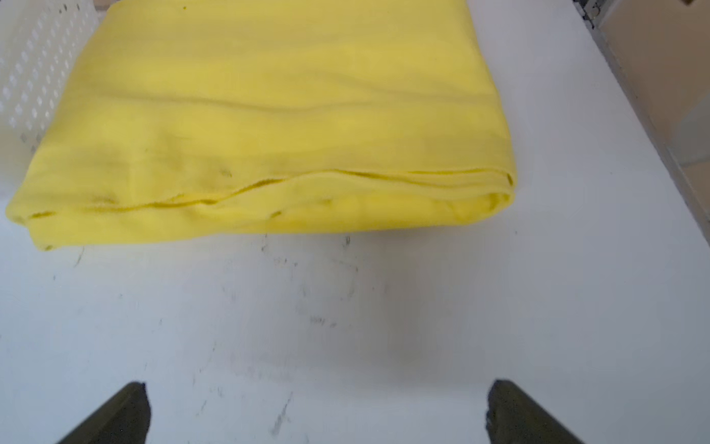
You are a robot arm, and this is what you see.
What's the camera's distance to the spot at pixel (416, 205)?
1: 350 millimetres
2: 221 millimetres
2
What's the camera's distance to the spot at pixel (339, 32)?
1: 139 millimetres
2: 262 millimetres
2
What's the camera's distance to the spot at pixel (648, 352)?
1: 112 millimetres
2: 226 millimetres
2
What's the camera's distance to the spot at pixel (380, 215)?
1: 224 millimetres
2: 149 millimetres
1
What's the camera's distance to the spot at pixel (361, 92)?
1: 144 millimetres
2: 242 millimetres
2
